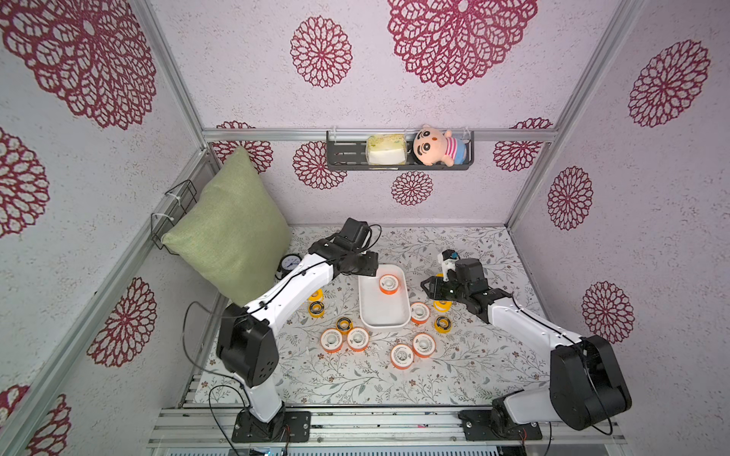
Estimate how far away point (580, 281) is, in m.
0.896
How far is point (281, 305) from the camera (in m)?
0.490
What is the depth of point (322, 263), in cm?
57.0
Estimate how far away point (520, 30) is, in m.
0.753
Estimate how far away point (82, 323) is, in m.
0.547
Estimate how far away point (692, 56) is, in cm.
58.4
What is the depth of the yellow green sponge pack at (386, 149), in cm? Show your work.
Physical size ≈ 13.6 cm
Edge pixels: (365, 149), (407, 149)
Apparent size = 407 − 365 = 42 px
Focal length ≈ 280 px
Depth = focal length × physical size ÷ apparent size = 280 × 13.6 ÷ 42 = 90.7 cm
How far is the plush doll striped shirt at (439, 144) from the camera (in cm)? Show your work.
Physical size ≈ 17.4 cm
Edge pixels: (412, 143), (466, 146)
Apparent size = √((466 − 412)² + (146 − 143)²) = 54 px
Depth = focal length × physical size ÷ apparent size = 280 × 17.4 ÷ 54 = 90.2 cm
